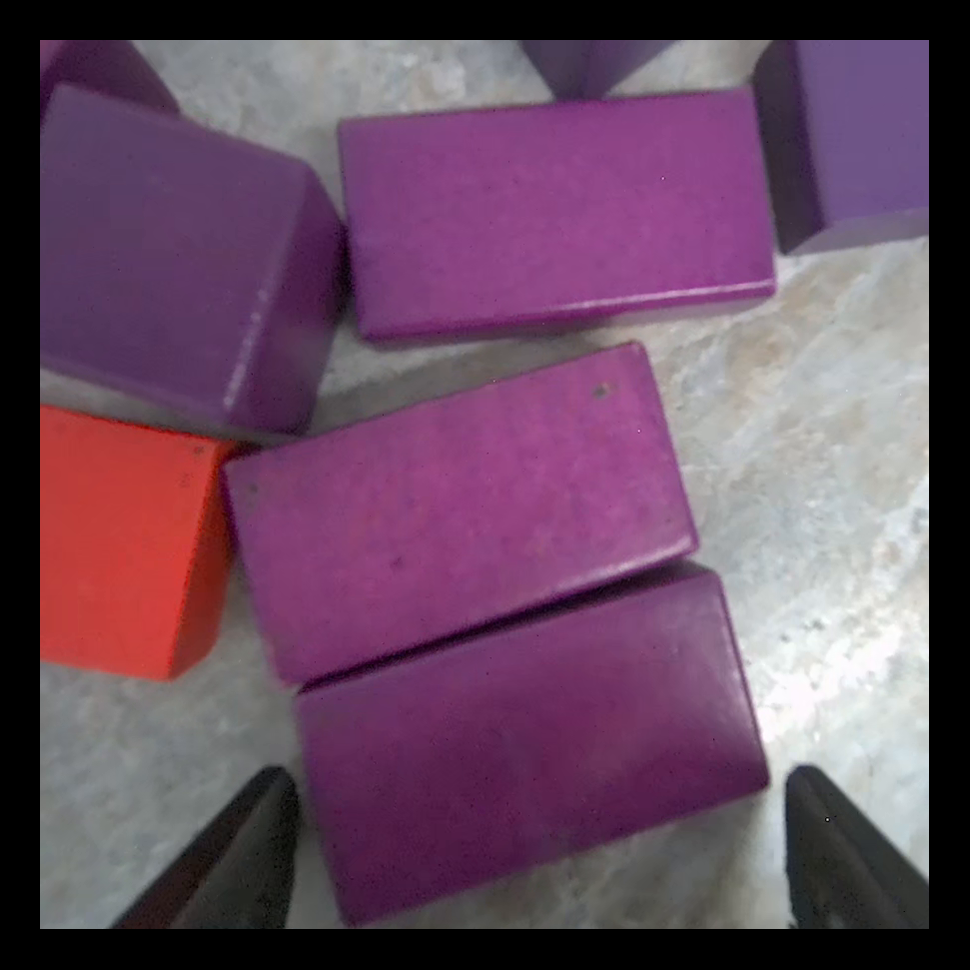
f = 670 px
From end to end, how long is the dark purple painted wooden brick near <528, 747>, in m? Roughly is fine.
around 0.06 m
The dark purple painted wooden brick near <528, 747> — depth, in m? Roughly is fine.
around 0.09 m
